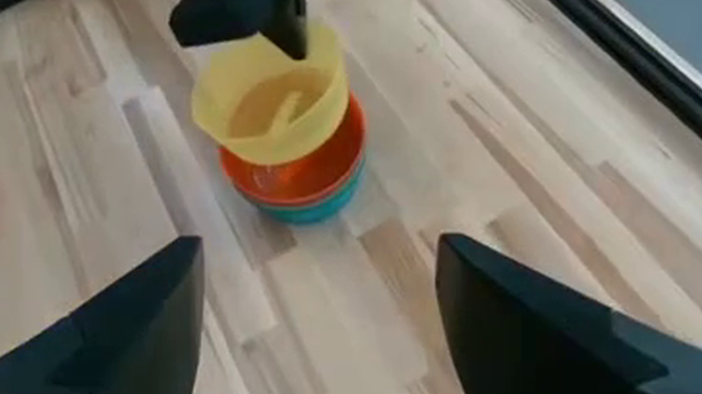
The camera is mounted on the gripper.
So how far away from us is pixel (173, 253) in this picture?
3.8 in
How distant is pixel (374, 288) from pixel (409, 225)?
2.4 in
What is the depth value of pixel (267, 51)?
18.7 in
